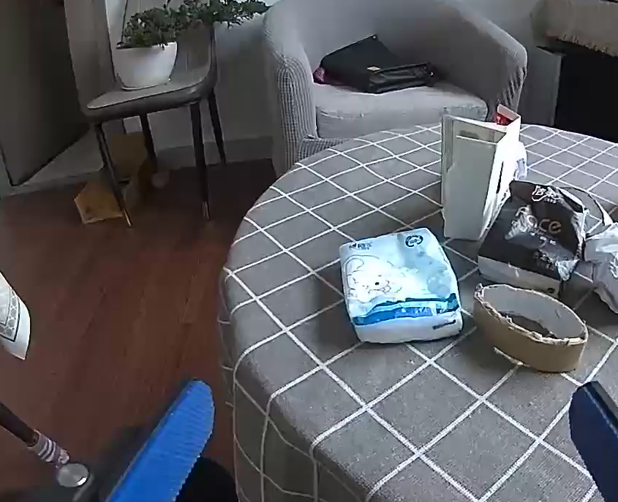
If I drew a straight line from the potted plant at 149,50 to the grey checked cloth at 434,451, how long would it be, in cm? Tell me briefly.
The potted plant at 149,50 and the grey checked cloth at 434,451 are 141.4 cm apart.
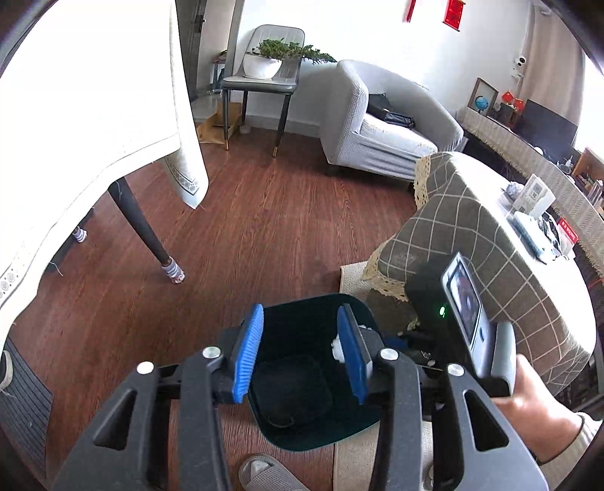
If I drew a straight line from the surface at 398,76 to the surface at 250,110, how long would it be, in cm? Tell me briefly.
The surface at 398,76 and the surface at 250,110 are 108.3 cm apart.
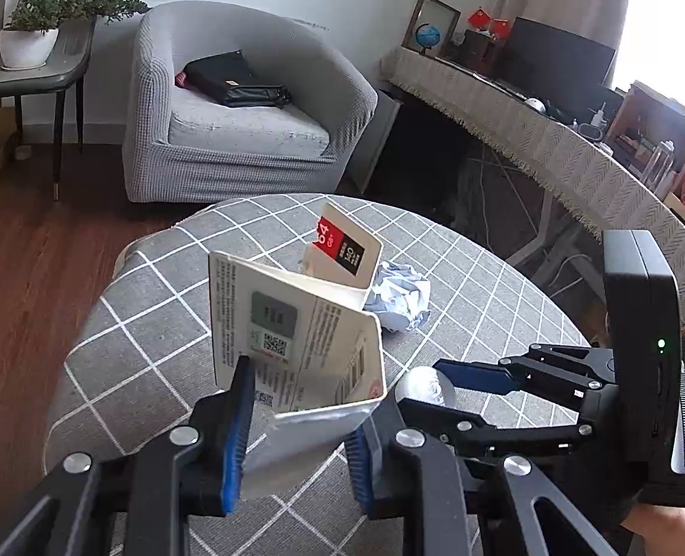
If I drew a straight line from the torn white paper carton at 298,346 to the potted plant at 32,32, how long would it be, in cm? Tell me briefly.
The torn white paper carton at 298,346 and the potted plant at 32,32 are 126.3 cm apart.
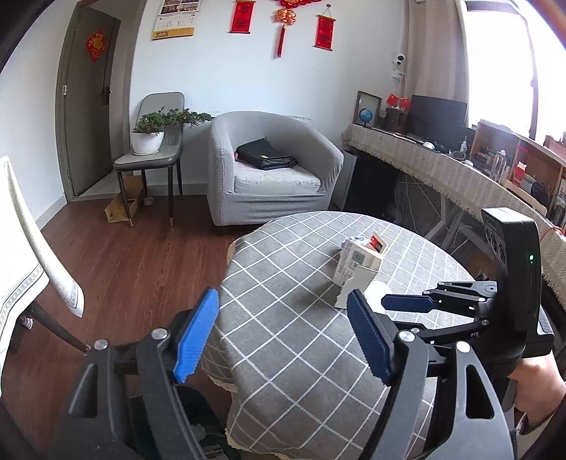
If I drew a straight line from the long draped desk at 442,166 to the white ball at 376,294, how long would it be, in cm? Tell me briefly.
The long draped desk at 442,166 and the white ball at 376,294 are 92.2 cm apart.
